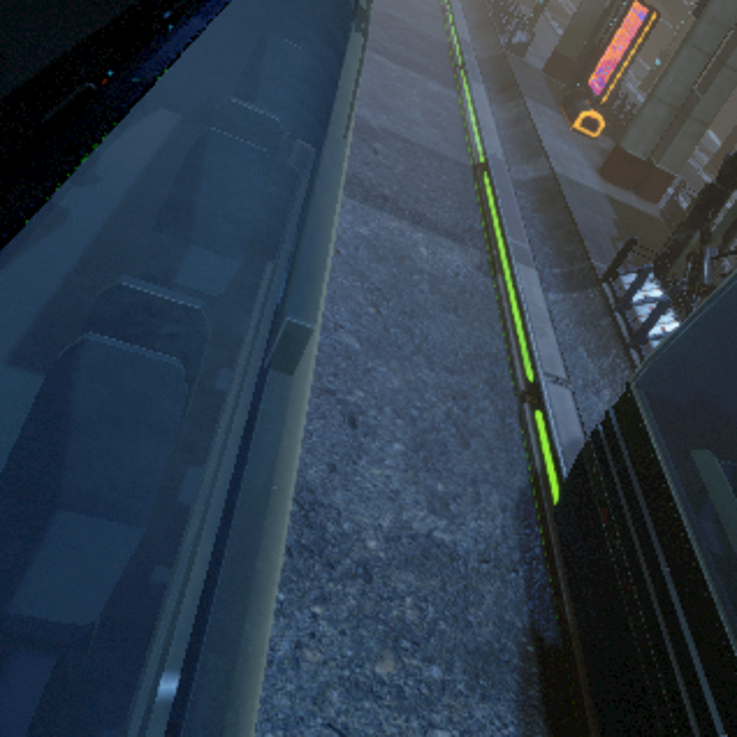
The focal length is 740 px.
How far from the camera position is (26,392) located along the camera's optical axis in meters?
3.99

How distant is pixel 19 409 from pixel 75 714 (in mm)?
1909

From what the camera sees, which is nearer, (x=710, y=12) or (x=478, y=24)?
(x=710, y=12)

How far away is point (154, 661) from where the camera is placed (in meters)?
3.84

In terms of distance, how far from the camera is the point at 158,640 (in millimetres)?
3910

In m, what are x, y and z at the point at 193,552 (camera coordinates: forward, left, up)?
(3.25, 0.65, -0.70)

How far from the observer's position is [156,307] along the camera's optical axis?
10.2ft

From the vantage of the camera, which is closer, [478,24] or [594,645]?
[594,645]

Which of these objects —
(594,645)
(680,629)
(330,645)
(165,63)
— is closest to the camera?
(165,63)

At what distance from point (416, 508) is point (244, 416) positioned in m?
6.90

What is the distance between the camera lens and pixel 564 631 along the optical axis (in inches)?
377

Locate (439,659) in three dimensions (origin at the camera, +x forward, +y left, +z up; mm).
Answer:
(8785, -885, -3187)

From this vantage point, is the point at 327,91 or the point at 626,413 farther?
the point at 626,413

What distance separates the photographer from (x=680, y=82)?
19.5 meters

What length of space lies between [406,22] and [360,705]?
29.8m

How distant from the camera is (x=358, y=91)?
21763 mm

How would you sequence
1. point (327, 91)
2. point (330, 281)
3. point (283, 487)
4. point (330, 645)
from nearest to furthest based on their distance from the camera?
1. point (327, 91)
2. point (330, 645)
3. point (283, 487)
4. point (330, 281)

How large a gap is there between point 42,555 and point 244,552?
6188 millimetres

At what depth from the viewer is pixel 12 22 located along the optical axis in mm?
2151

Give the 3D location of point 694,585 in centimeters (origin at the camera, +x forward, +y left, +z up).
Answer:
(640, -289, -189)

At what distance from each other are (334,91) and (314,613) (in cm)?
550

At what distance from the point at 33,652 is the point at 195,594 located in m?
0.54

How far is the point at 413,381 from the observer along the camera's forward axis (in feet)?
40.5
